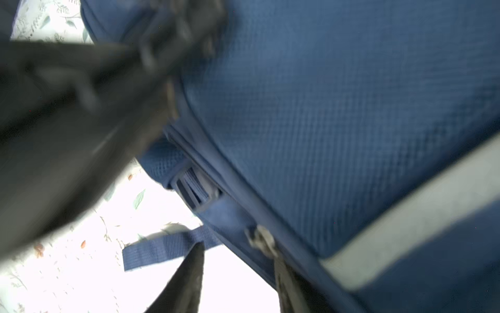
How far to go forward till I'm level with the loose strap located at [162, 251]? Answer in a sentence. Projected onto the approach axis, the distance from the fingertips to the loose strap located at [162, 251] comes to 6 cm.
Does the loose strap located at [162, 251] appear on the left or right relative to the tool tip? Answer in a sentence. To grasp the loose strap located at [162, 251], the jaws have to slide left.
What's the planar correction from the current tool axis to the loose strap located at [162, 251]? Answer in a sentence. To line the gripper up with the loose strap located at [162, 251] in its own frame, it should move 8 cm left and 9 cm down.
